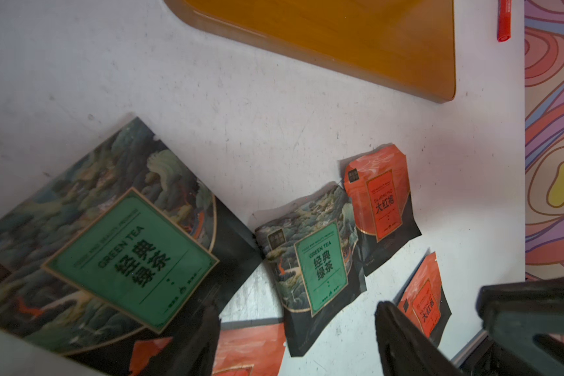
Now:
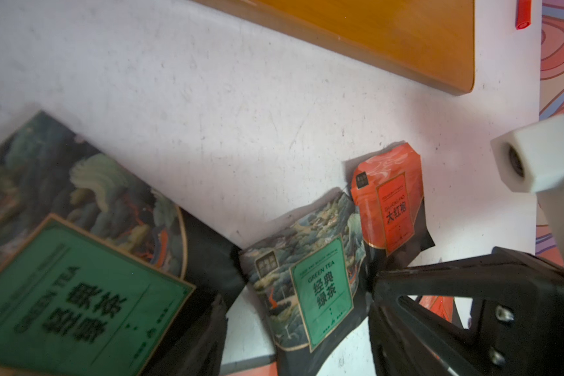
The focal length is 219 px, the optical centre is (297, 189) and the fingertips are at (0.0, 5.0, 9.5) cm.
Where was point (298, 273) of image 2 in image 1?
[301, 249]
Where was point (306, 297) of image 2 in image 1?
[308, 269]
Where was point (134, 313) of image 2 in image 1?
[173, 271]
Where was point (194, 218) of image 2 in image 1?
[222, 204]
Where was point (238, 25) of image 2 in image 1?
[253, 52]
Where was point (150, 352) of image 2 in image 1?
[180, 305]
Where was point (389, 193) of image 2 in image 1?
[377, 187]
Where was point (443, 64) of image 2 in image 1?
[426, 76]
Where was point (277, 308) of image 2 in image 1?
[285, 275]
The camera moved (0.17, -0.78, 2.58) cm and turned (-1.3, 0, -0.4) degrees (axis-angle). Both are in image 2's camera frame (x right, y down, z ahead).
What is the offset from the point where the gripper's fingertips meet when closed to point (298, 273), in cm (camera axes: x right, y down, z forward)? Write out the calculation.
Match in image 1: (301, 249)
Lens distortion: small
Without the rotation = (301, 249) rotated by (1.3, 0, 0.4) degrees = (301, 244)
Disparity in y = 244 − 273 = -29 px
Pixels from centre = 244 − 189 = 55 px
Depth = (focal length × move down − pixels from centre × move ahead) / disparity = (219 × (-0.78) − 55 × 2.58) / (-29) = (-170.82 − 141.9) / (-29) = -312.72 / (-29) = 10.8 cm
Right of the camera ≈ 0.0 cm
Down from the camera ≈ 3.9 cm
Offset = (right, down, depth) − fingertips = (0.0, 3.9, 10.8) − (0.0, 5.0, 9.5) = (0.0, -1.1, 1.3) cm
Would closing now pinch that exact spot? no
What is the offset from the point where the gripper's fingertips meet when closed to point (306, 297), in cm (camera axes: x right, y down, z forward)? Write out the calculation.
Match in image 1: (308, 269)
Lens distortion: small
Without the rotation = (308, 269) rotated by (1.3, 0, 0.4) degrees = (307, 263)
Disparity in y = 263 − 297 = -34 px
Pixels from centre = 263 − 189 = 74 px
Depth = (focal length × move down − pixels from centre × move ahead) / disparity = (219 × (-0.78) − 74 × 2.58) / (-34) = (-170.82 − 190.92) / (-34) = -361.74 / (-34) = 10.6 cm
Right of the camera ≈ 0.4 cm
Down from the camera ≈ 4.9 cm
Offset = (right, down, depth) − fingertips = (0.4, 4.9, 10.6) − (0.0, 5.0, 9.5) = (0.4, -0.1, 1.1) cm
Would closing now pinch that exact spot? maybe
